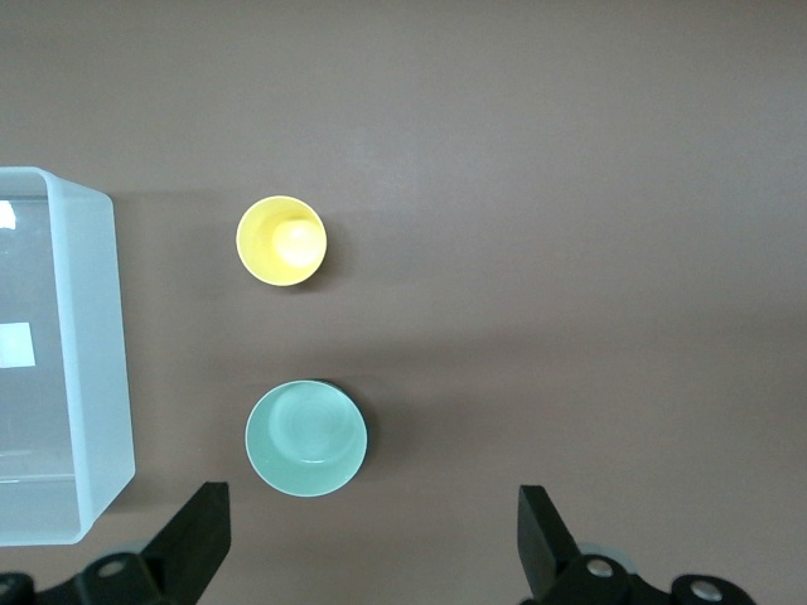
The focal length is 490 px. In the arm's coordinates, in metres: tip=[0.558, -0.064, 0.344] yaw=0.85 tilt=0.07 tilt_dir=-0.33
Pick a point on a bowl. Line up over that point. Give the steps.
Bowl: at (305, 439)
Spot straight below the gripper: (389, 316)
Offset right in the image ≈ -0.090 m
Offset up in the image ≈ -0.127 m
Image right, in the arm's axes = (cos(yaw), sin(yaw)) = (cos(0.85), sin(0.85)) = (0.660, 0.751)
Image up, in the arm's axes = (-sin(yaw), cos(yaw)) = (-0.751, 0.660)
Move = offset right × image right + offset up × image up = -0.090 × (0.660, 0.751) + (-0.127) × (-0.751, 0.660) = (0.036, -0.151) m
Goal = tip + move = (0.558, -0.064) + (0.036, -0.151) = (0.594, -0.215) m
Length of the move = √(0.036² + (-0.151)²) = 0.155 m
Lined up to begin with (within 0.02 m)? 0.155 ≥ 0.02, so no
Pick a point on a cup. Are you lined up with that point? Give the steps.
Cup: at (280, 241)
Spot straight below the gripper: (389, 316)
Offset right in the image ≈ -0.105 m
Offset up in the image ≈ 0.081 m
Image right, in the arm's axes = (cos(yaw), sin(yaw)) = (cos(0.85), sin(0.85)) = (0.660, 0.751)
Image up, in the arm's axes = (-sin(yaw), cos(yaw)) = (-0.751, 0.660)
Move = offset right × image right + offset up × image up = -0.105 × (0.660, 0.751) + 0.081 × (-0.751, 0.660) = (-0.130, -0.025) m
Goal = tip + move = (0.558, -0.064) + (-0.130, -0.025) = (0.428, -0.089) m
Length of the move = √((-0.130)² + (-0.025)²) = 0.132 m
Lined up (within 0.02 m)? 0.132 ≥ 0.02, so no
